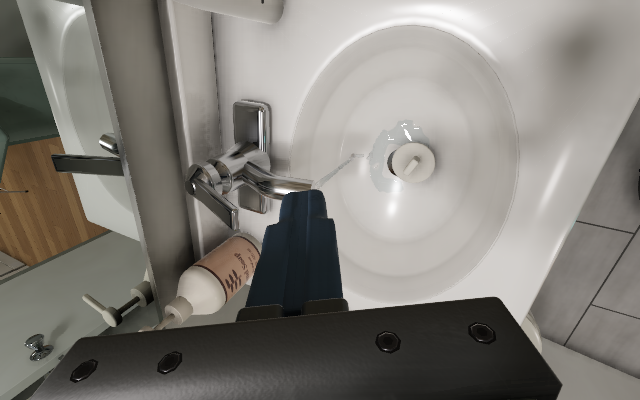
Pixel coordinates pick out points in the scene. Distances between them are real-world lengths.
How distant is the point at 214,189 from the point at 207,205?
2.5 centimetres

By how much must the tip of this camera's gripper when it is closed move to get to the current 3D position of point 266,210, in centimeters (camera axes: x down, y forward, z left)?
(0.7, 25.7, 6.7)

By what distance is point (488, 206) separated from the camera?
0.343 metres

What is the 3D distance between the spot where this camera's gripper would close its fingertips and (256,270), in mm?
61

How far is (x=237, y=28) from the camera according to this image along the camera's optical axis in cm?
34.0

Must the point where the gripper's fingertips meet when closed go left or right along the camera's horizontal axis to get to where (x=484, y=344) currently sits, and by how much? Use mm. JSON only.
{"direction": "right", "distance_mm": 37}

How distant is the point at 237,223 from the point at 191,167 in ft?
0.324

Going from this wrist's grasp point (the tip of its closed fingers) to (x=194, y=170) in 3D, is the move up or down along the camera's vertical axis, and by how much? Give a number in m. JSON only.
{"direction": "up", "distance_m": 0.038}

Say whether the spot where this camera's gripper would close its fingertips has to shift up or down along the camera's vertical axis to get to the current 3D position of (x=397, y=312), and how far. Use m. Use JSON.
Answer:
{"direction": "down", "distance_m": 0.016}

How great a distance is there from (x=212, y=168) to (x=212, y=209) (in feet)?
0.169

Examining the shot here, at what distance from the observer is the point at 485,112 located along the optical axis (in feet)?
1.043

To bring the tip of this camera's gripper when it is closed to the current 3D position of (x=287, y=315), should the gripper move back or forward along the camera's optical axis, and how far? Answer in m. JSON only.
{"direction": "back", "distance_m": 0.072}

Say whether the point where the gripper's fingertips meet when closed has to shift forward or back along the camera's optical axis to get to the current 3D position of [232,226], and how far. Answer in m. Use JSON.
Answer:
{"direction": "forward", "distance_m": 0.104}

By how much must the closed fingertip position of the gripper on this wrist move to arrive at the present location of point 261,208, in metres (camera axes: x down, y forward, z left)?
(0.004, 0.254, 0.073)

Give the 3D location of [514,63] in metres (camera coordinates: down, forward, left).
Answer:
(-0.115, 0.251, -0.164)

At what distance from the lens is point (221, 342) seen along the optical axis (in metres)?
0.062

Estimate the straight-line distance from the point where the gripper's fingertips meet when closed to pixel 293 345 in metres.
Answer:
0.096

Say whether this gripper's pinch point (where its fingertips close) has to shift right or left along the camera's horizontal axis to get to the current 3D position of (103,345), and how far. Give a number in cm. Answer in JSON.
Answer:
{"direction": "left", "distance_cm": 4.0}

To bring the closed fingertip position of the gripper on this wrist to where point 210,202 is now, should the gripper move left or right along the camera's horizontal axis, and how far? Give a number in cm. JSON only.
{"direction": "left", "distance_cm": 9.7}

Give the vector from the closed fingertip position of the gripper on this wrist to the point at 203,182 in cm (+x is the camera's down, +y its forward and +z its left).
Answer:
(-2.5, 14.2, 10.9)
